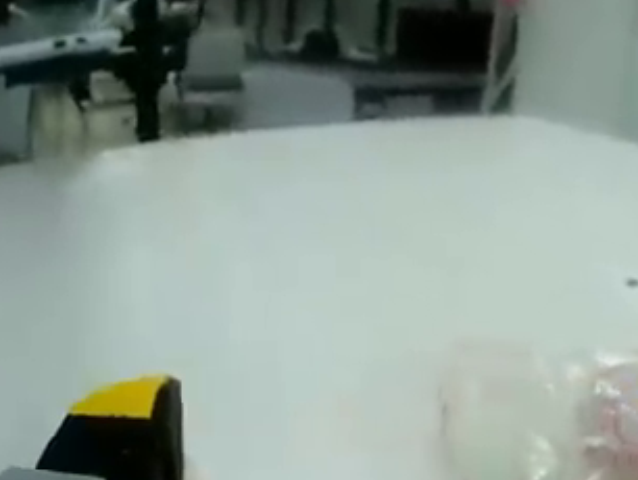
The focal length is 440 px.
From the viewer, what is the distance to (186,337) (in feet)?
0.655

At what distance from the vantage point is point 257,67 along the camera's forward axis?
8.435ft

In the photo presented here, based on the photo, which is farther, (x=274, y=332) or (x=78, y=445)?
(x=274, y=332)

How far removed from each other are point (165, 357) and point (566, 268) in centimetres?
24.5

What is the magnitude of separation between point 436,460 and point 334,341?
78 millimetres

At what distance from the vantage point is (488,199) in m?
0.381

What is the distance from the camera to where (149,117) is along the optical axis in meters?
0.605

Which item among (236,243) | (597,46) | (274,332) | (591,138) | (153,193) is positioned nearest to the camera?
(274,332)

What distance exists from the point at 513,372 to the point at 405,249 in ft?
0.416

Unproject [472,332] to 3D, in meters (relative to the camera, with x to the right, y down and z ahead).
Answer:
(0.073, 0.047, 0.204)

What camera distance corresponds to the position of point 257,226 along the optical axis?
31.4cm

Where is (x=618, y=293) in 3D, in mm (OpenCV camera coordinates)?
(181, 39, 227)

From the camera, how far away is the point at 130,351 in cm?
18.6

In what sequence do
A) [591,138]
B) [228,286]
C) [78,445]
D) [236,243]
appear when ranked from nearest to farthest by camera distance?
[78,445], [228,286], [236,243], [591,138]

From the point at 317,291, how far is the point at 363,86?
1965mm

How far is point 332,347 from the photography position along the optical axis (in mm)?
197

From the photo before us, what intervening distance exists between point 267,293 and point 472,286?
0.115 metres

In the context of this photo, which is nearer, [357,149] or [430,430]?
[430,430]

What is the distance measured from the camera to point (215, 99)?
117.00 inches

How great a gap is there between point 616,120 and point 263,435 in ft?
9.091

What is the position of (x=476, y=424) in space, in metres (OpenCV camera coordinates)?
(0.056, 0.072, 0.151)

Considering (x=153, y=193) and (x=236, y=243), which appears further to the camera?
(x=153, y=193)

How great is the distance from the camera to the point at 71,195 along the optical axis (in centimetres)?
35.2
